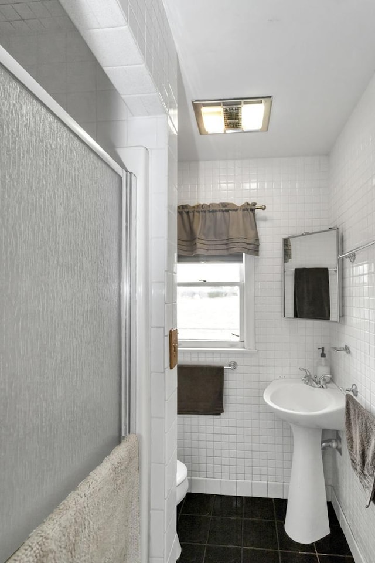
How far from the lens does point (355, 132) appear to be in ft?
7.48

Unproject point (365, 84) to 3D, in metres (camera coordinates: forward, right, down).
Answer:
(2.04, 0.90, -0.99)

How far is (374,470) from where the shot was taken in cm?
175

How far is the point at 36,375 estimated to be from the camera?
774 mm

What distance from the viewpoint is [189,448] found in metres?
3.11

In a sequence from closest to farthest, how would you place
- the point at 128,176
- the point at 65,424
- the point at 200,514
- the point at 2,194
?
the point at 2,194
the point at 65,424
the point at 128,176
the point at 200,514

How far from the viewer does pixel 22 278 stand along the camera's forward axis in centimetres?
73

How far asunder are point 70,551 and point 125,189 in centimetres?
97

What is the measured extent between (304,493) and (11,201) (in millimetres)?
2527

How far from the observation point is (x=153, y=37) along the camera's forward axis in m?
1.33

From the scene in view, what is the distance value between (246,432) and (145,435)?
1905mm

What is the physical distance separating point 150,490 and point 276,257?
207 cm

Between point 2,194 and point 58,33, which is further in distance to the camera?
point 58,33

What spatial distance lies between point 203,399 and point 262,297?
0.89 metres

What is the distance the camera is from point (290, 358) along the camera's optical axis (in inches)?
120

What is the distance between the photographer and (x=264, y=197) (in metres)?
3.11

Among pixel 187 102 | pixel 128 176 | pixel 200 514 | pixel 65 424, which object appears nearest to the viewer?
pixel 65 424

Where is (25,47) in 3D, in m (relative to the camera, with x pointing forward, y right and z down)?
(1.46, -0.59, -0.85)

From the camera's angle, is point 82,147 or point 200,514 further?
point 200,514

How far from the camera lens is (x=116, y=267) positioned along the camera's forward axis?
125cm

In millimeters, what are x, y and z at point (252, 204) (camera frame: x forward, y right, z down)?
(3023, 484, -571)

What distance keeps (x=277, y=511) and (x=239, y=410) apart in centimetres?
71

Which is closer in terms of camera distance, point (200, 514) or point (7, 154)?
point (7, 154)
